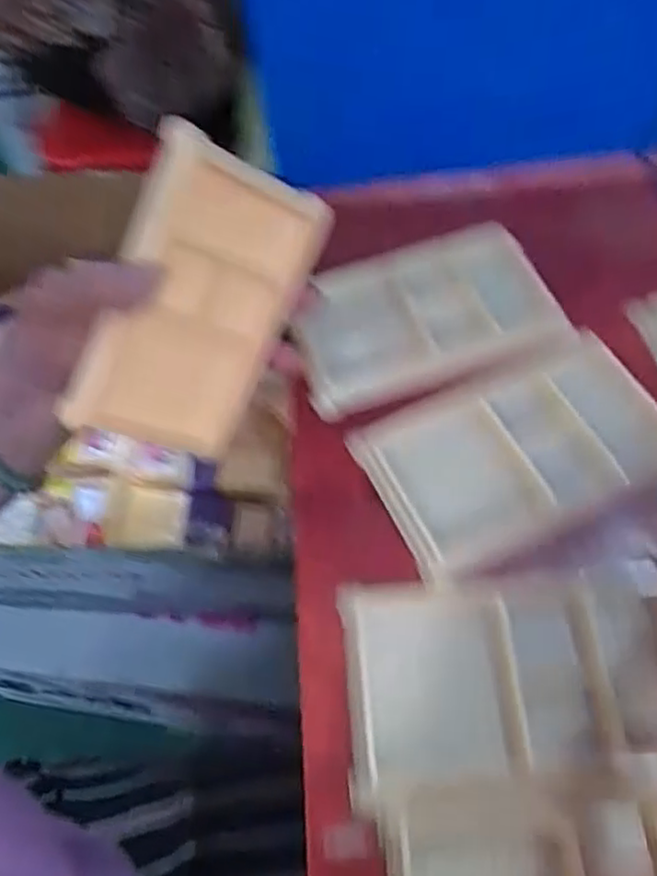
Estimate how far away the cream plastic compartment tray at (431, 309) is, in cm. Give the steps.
Opposite edges: (302, 359), (541, 277)
Real size ≈ 13.0 cm
Size in pixels = sqrt((541 - 302)^2 + (359 - 277)^2) = 253 px
Focal length ≈ 690 px
Depth = focal length * real size / size in pixels = 690 * 13.0 / 253 = 35.5 cm
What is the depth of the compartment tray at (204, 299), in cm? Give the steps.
Opposite edges: (187, 122), (75, 430)
Real size ≈ 15.1 cm
Size in pixels = sqrt((187 - 75)^2 + (430 - 122)^2) = 328 px
Depth = focal length * real size / size in pixels = 690 * 15.1 / 328 = 31.8 cm
